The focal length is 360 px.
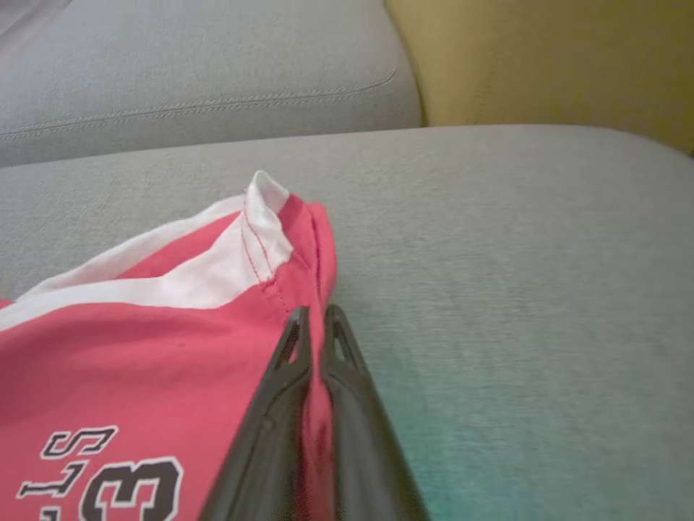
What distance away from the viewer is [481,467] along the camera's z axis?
12.4cm

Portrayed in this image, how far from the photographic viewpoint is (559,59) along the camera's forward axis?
1.120 ft

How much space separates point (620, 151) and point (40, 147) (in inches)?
21.16

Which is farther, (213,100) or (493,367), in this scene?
(213,100)

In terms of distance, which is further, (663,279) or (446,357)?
(663,279)

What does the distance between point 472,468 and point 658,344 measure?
103 millimetres

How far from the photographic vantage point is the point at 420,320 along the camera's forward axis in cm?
16.0

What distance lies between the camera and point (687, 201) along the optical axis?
0.745 ft

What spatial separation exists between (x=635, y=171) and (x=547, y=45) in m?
0.157

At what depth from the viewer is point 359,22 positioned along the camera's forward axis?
0.462 metres

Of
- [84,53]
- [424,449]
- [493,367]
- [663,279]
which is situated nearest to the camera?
[424,449]

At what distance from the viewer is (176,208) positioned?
0.674 feet

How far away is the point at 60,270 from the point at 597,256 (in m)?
0.277

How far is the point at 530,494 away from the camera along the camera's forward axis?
119 millimetres

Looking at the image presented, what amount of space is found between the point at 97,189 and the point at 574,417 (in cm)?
28.4

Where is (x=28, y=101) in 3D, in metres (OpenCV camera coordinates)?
(-0.356, -0.180, 0.372)

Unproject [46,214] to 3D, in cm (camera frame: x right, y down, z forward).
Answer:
(-18.6, -2.9, 20.5)

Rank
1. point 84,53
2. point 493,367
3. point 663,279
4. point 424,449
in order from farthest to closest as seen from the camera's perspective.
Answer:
point 84,53, point 663,279, point 493,367, point 424,449

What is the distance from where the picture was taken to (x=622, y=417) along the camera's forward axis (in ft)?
0.451

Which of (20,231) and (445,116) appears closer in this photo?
(20,231)

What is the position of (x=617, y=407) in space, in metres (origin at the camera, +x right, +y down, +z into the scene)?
(0.104, 0.056, 0.140)

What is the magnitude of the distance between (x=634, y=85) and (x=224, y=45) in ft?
1.368

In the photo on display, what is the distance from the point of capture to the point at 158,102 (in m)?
0.372
